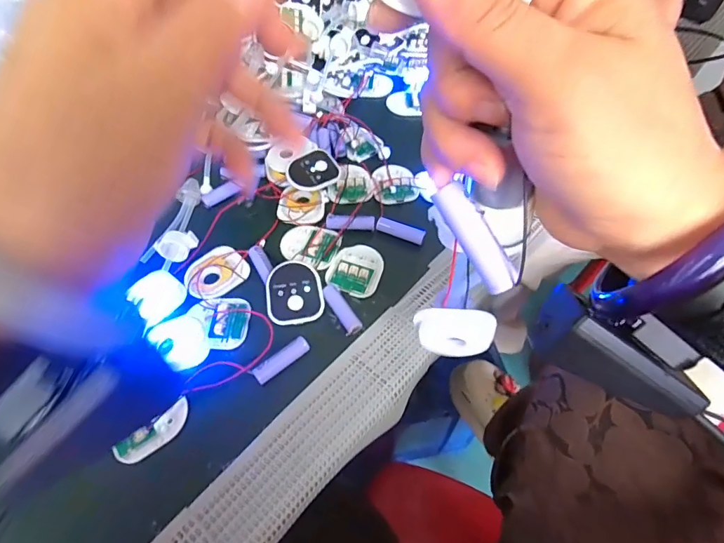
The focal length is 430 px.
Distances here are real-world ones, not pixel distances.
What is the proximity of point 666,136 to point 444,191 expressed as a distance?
0.073 metres

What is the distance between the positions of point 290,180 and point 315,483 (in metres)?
0.301

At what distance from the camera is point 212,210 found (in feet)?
1.511

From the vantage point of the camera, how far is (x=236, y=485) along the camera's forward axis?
30.2cm

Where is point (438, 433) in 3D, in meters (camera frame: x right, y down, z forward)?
(0.174, 0.373, 0.984)

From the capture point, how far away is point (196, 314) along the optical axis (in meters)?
0.375

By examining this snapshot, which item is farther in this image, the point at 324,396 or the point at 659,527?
the point at 324,396

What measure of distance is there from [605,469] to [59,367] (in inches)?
10.59

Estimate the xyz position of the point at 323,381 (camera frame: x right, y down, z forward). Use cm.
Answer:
(-3.2, 9.0, 34.7)

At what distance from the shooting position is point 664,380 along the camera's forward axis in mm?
174

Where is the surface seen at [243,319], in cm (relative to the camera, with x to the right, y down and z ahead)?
(-10.6, 4.3, 37.7)

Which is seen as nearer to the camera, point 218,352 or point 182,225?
point 218,352

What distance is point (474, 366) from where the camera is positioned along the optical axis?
2.130ft

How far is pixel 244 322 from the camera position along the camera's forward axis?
376mm

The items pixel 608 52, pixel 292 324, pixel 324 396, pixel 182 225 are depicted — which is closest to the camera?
pixel 608 52

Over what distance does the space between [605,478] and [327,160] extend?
1.252 feet

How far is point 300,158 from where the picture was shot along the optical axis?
1.570 feet

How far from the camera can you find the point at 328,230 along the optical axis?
434mm

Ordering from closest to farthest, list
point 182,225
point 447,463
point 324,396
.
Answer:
1. point 324,396
2. point 182,225
3. point 447,463

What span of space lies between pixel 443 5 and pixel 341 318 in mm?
282

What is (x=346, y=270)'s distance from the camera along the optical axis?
40.3 centimetres

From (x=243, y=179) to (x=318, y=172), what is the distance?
8.7cm

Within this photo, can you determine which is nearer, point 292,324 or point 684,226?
point 684,226
